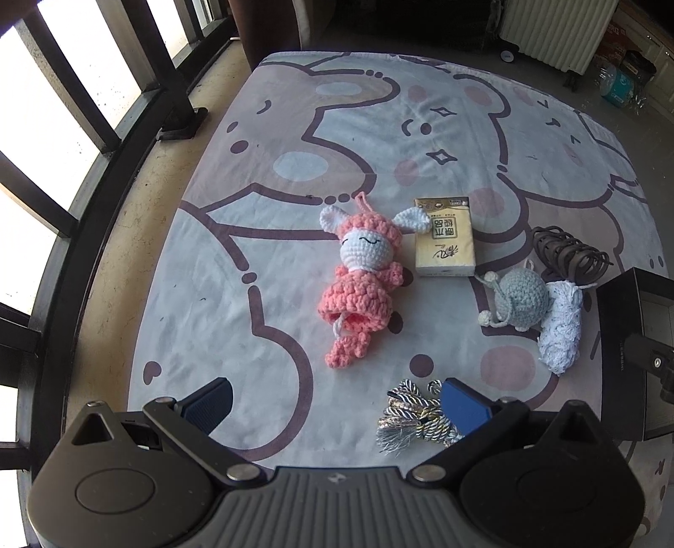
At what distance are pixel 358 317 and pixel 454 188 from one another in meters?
0.189

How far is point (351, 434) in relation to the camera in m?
0.251

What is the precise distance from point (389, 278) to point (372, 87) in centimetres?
32.6

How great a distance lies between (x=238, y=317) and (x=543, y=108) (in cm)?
58.1

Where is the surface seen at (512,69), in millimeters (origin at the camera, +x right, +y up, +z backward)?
(579, 779, -683)

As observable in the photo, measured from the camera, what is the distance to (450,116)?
0.356 metres

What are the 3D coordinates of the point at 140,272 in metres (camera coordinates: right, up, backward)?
(-0.264, 0.047, -0.366)

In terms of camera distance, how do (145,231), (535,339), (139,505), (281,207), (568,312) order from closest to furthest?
(139,505) → (568,312) → (535,339) → (281,207) → (145,231)

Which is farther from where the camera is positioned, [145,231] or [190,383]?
[145,231]

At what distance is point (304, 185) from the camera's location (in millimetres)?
326

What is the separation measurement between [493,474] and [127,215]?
1.739ft

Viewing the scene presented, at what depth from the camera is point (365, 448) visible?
9.72 inches

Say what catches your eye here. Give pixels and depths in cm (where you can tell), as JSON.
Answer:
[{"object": "cartoon-bear sheet", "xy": [337, 138], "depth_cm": 34.6}, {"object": "silver braided cord", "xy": [410, 417]}, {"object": "yellow tissue pack", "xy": [444, 242], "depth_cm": 26.5}, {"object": "grey-blue crochet ball", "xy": [521, 302], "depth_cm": 23.1}, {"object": "pale blue knit roll", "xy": [562, 332], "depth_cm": 22.7}, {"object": "dark brown coil", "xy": [567, 255], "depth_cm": 23.3}]

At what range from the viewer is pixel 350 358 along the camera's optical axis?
26.8 centimetres

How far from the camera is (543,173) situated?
0.327 meters

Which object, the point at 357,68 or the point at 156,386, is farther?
the point at 357,68

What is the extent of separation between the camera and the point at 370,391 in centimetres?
26.1

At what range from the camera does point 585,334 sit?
26.4 cm
